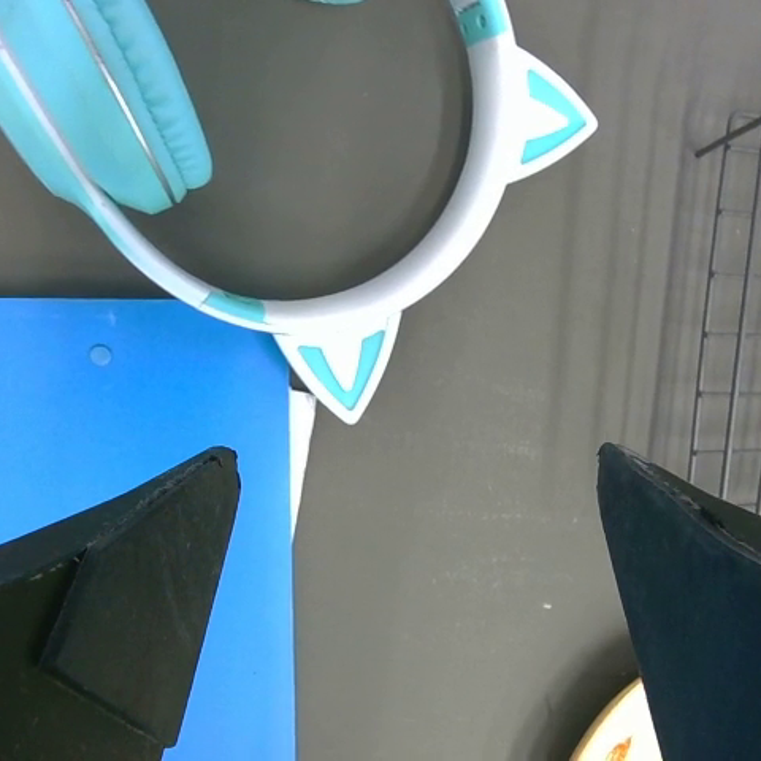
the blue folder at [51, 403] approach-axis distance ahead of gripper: 2.6 in
